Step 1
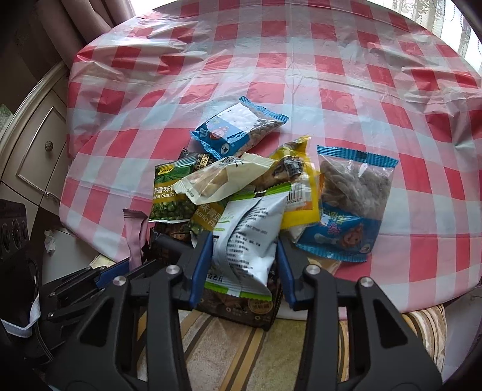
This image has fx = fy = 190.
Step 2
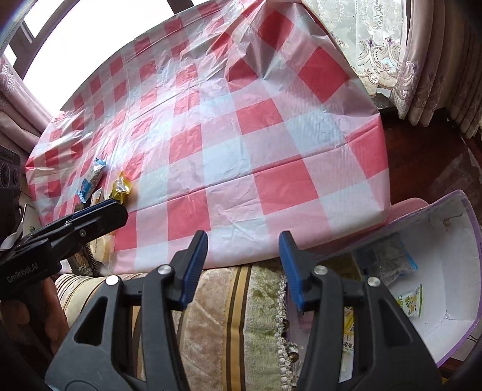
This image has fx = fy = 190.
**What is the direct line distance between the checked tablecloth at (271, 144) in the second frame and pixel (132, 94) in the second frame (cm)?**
About 44.2 cm.

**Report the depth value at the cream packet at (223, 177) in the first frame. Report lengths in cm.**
Depth: 14.1 cm.

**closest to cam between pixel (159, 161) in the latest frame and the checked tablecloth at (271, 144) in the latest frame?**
The checked tablecloth at (271, 144) in the latest frame.

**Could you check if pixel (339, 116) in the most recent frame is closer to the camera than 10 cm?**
No.

